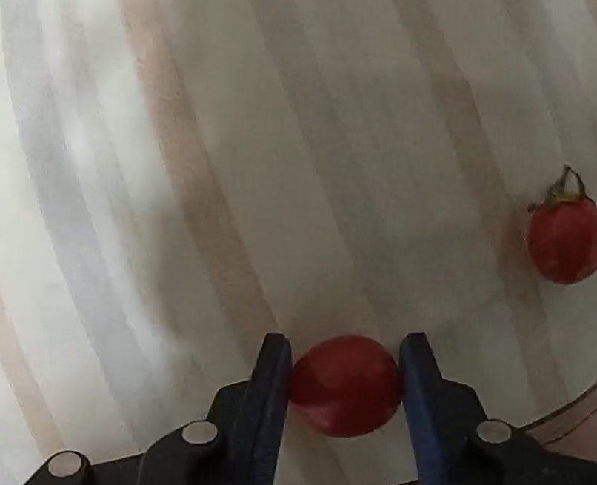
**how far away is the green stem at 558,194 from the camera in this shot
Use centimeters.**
Estimated at 12 cm.

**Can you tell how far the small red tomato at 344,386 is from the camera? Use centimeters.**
Its depth is about 11 cm.

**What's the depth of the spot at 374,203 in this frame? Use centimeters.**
13 cm or so.

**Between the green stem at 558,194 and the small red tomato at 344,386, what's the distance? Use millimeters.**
The distance is about 84 mm.

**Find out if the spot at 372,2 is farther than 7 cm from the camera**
yes

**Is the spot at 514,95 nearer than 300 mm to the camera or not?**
yes

